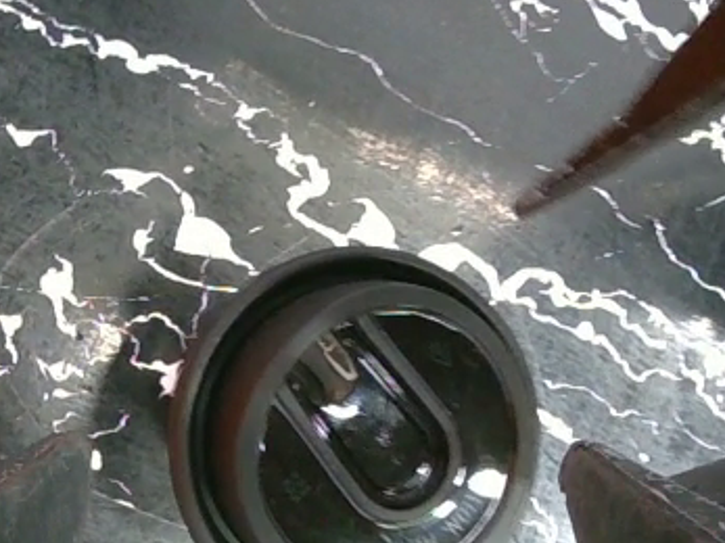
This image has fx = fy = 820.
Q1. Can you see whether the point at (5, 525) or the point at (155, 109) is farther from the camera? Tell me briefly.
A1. I think the point at (155, 109).

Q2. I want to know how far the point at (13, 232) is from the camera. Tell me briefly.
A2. That's 24.9 cm.

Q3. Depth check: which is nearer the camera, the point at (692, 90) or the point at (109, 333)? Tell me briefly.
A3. The point at (692, 90) is in front.

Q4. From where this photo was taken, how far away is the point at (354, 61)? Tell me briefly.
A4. That's 29.9 cm.

